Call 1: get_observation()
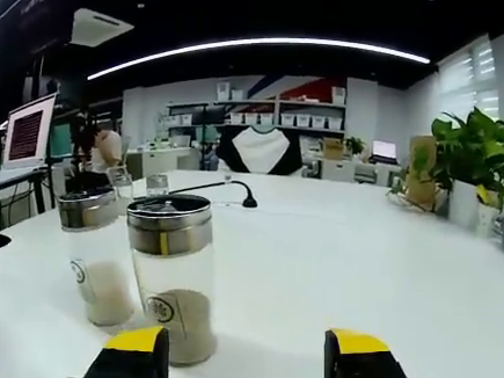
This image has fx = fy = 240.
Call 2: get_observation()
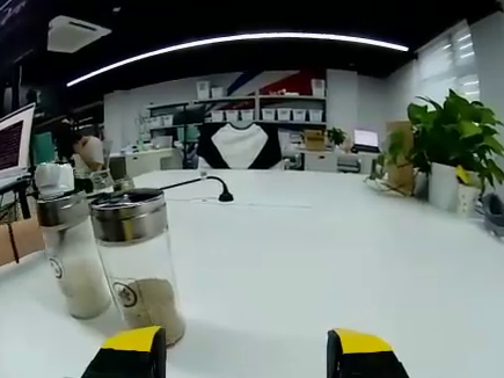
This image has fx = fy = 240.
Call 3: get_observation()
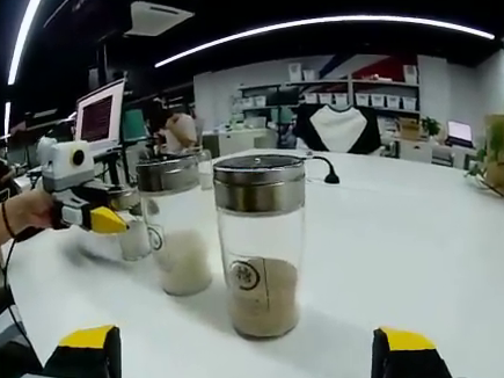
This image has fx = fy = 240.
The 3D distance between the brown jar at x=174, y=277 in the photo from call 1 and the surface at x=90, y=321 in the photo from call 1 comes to 14.1 centimeters.
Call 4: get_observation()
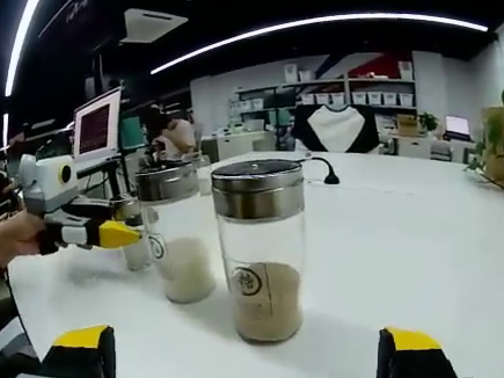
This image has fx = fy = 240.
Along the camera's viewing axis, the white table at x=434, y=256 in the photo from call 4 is 21.9 centimeters out.
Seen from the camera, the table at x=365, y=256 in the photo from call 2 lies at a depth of 31.0 centimeters.
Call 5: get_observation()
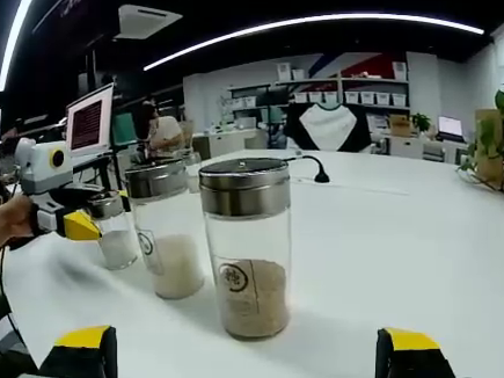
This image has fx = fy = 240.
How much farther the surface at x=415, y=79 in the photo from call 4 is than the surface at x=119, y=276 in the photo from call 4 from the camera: 335.7 centimeters.
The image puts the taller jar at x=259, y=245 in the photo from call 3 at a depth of 12.8 centimeters.
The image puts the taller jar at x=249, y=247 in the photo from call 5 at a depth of 13.3 centimeters.
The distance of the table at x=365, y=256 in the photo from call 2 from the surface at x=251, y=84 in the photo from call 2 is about 529.0 centimeters.
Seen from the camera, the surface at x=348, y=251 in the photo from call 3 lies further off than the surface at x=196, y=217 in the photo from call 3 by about 6.5 centimeters.
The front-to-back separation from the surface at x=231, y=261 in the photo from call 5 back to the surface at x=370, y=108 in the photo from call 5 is 409.1 centimeters.
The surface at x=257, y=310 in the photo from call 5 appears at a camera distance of 14.5 centimeters.
